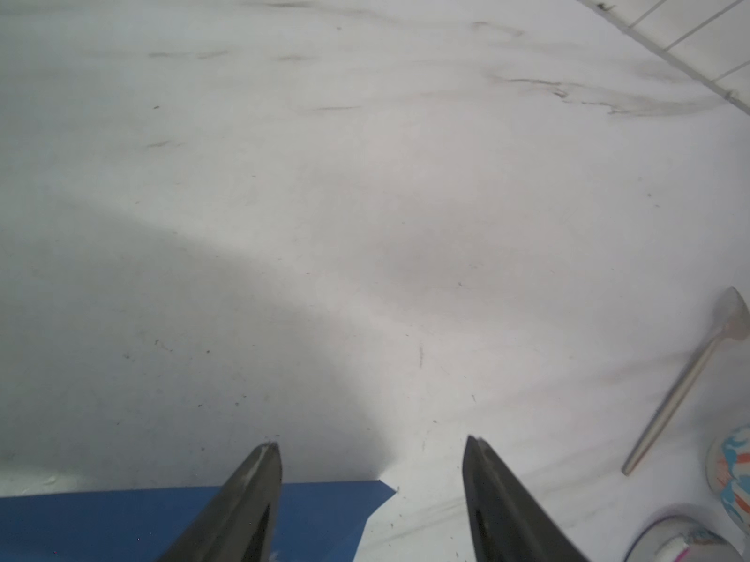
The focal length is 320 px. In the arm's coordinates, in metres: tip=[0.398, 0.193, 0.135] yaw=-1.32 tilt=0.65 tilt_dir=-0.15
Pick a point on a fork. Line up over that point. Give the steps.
Fork: at (730, 319)
Going straight down, the gripper lands at: (324, 387)
Error right in the image ≈ 0.415 m
Error up in the image ≈ 0.047 m
Image right, in the arm's axes = (cos(yaw), sin(yaw)) = (cos(-1.32), sin(-1.32)) = (0.248, -0.969)
Image up, in the arm's axes = (-sin(yaw), cos(yaw)) = (0.969, 0.248)
Move = error right × image right + error up × image up = 0.415 × (0.248, -0.969) + 0.047 × (0.969, 0.248) = (0.148, -0.390) m
New position = tip + move = (0.398, 0.193) + (0.148, -0.390) = (0.546, -0.197) m
Length of the move = √(0.148² + (-0.390)²) = 0.417 m
Lined up to begin with (within 0.02 m)? 0.417 ≥ 0.02, so no
